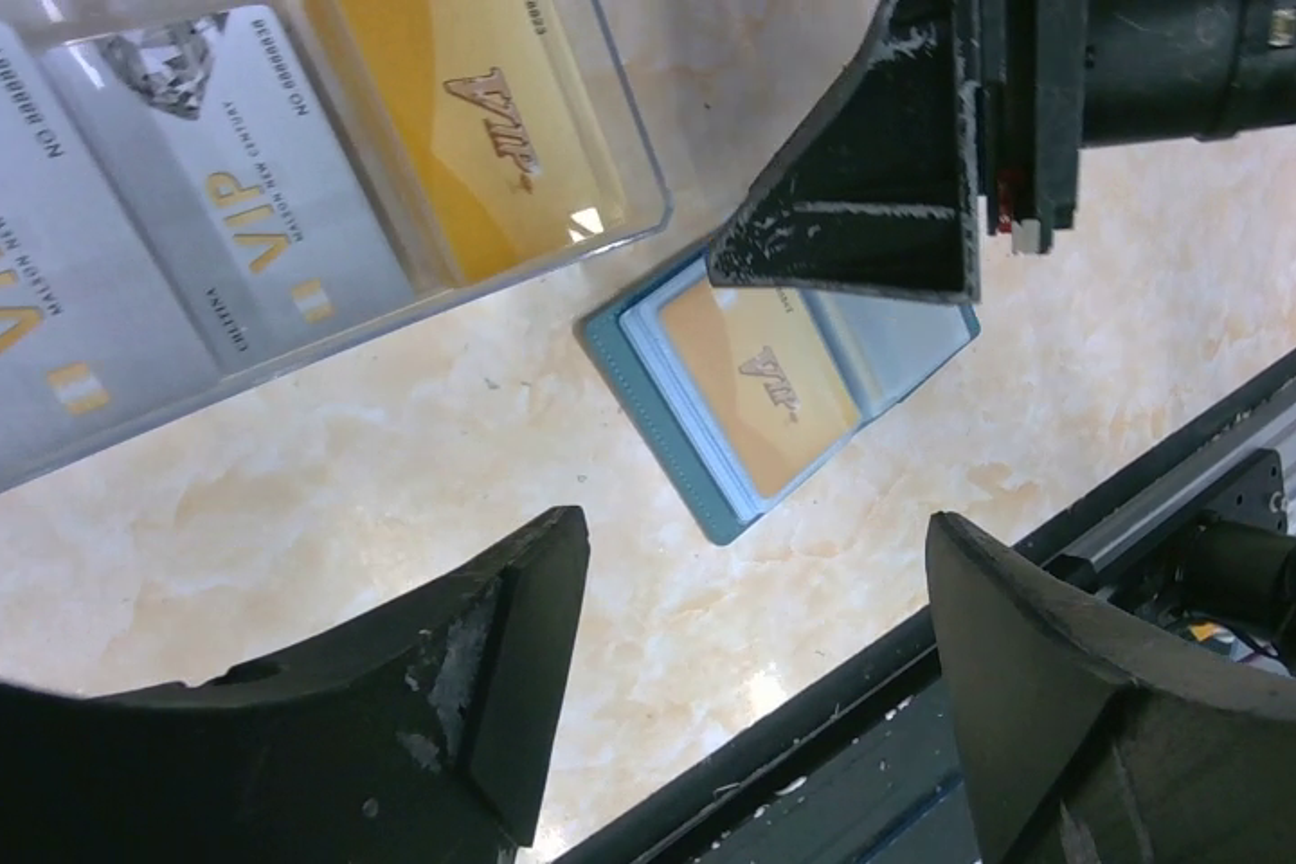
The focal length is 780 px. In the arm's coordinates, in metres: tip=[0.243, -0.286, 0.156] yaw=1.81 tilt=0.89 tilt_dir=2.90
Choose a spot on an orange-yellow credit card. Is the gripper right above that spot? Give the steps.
Orange-yellow credit card: at (746, 337)
Where the gripper would land: (546, 448)
Offset right in the picture ~ 0.071 m
Offset up in the picture ~ 0.039 m
Picture right, in the arm's axes = (cos(yaw), sin(yaw)) = (cos(1.81), sin(1.81)) = (-0.237, 0.972)
Picture up, in the arm's axes = (-sin(yaw), cos(yaw)) = (-0.972, -0.237)
Move = offset right * picture right + offset up * picture up = 0.071 * (-0.237, 0.972) + 0.039 * (-0.972, -0.237) = (-0.055, 0.060) m
New position = tip + move = (0.243, -0.286) + (-0.055, 0.060) = (0.188, -0.226) m
Distance to move = sqrt((-0.055)**2 + 0.060**2) = 0.081 m
Lined up (within 0.02 m)? 0.081 >= 0.02, so no
